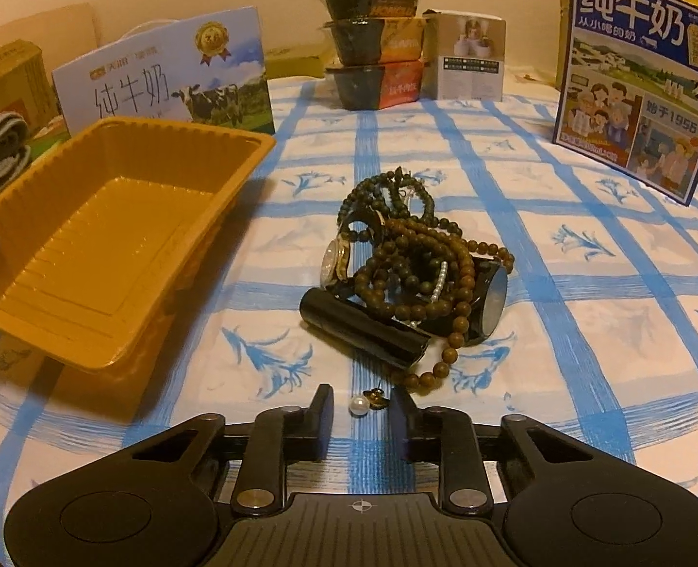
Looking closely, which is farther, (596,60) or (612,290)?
(596,60)

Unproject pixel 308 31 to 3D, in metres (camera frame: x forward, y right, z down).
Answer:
(1.005, -0.142, -0.852)

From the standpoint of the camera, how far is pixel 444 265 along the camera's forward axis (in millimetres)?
199

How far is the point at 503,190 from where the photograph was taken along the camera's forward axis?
1.063 ft

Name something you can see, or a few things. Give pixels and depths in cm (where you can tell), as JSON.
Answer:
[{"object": "small-faced wristwatch", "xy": [336, 262], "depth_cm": 21.6}, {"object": "dark-blue milk carton box", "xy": [639, 83]}, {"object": "black-faced watch", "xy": [491, 304], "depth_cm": 18.2}, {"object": "white pearl", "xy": [360, 404], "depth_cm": 16.1}, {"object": "black cylinder", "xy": [362, 333], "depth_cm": 17.8}, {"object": "small white box", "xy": [469, 58], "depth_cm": 54.8}]

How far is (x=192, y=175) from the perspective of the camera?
13.36 inches

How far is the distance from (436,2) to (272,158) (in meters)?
1.002

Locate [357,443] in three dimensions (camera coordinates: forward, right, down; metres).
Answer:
(0.151, 0.003, 0.071)

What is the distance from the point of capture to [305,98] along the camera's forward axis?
64.6 centimetres

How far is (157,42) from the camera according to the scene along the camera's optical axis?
31.0 centimetres

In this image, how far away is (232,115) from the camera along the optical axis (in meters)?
0.431

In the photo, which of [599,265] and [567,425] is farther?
[599,265]

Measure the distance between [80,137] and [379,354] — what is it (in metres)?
0.351

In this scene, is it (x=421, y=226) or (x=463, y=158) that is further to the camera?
(x=463, y=158)

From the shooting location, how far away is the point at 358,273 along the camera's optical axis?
210 millimetres

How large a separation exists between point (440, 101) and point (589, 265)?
486mm

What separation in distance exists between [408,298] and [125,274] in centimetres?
21.2

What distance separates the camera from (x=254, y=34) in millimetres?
387
